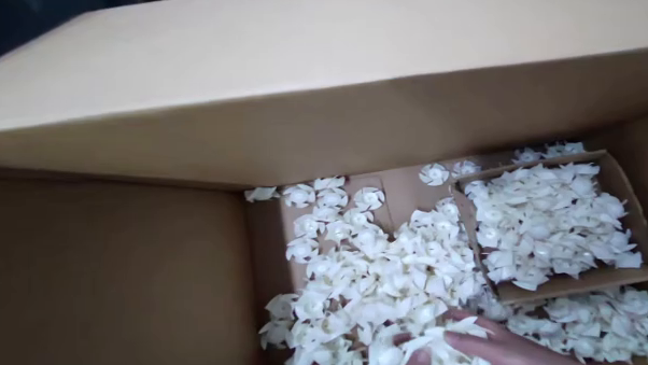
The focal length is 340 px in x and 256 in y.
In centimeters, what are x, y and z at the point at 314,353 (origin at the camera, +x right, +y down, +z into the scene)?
(-0.3, 27.9, 48.8)

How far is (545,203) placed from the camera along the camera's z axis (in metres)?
0.383

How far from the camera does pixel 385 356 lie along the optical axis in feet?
1.185

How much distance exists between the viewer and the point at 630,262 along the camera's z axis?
36.2 centimetres

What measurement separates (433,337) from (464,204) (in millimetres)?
189

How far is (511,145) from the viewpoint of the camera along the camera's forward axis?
46.0cm

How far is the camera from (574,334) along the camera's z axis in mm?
434

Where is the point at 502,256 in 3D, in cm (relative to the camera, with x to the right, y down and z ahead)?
(22.8, 13.1, 41.8)

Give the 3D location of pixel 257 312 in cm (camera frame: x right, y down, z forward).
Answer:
(-7.9, 23.0, 54.2)

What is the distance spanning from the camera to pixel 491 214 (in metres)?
0.403

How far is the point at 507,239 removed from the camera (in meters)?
0.415

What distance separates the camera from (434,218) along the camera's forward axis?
472mm

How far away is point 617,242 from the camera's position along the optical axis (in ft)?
1.211
